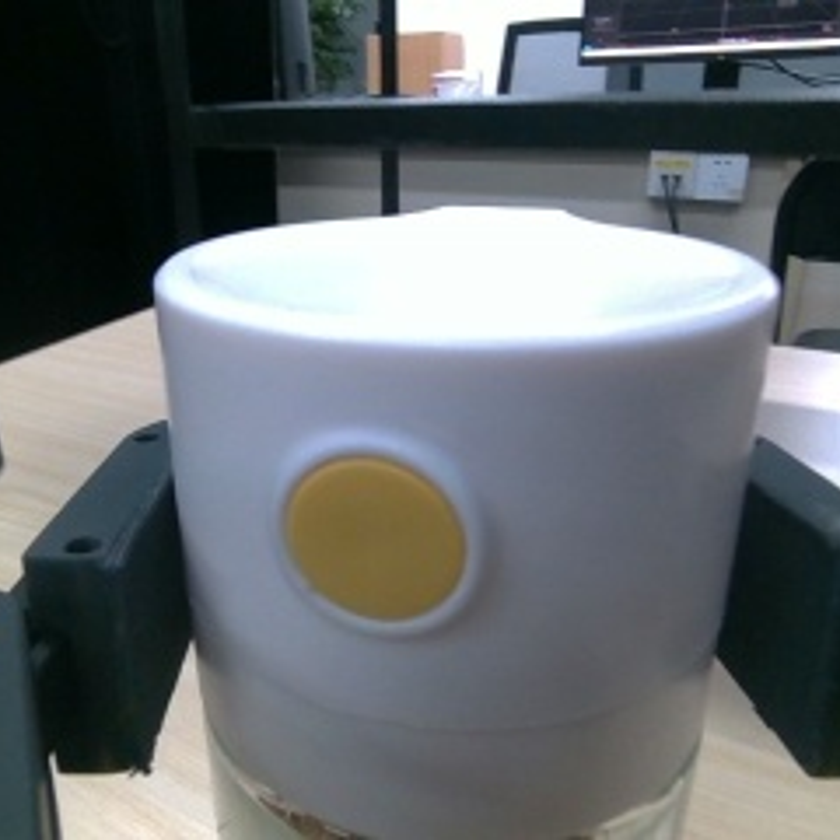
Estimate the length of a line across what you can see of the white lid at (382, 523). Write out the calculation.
Physical span ≈ 5.4 cm
Edge pixels: (180, 523), (736, 523)
Apparent span = 736 − 180 = 556 px
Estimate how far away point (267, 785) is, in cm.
7.7
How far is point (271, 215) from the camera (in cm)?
157.5
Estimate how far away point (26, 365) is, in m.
0.593
